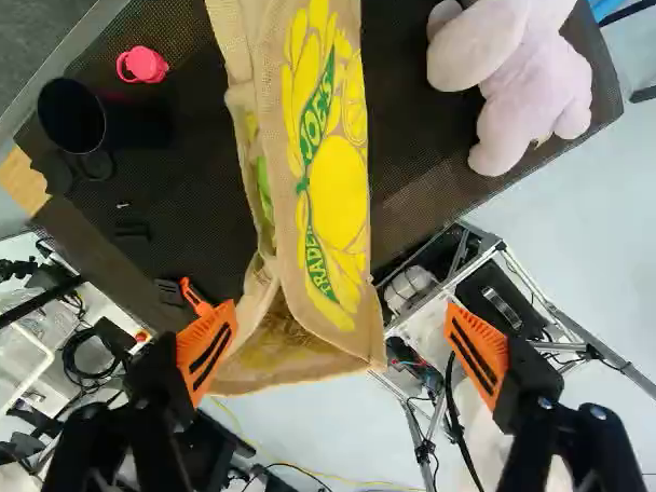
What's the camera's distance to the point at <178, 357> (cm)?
11.7

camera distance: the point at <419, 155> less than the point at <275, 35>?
No

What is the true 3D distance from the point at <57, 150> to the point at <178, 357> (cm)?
60.7

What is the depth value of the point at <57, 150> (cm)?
48.5

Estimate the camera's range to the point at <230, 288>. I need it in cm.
57.8

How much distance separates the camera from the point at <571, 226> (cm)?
112.4

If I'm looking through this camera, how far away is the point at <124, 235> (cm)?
53.1

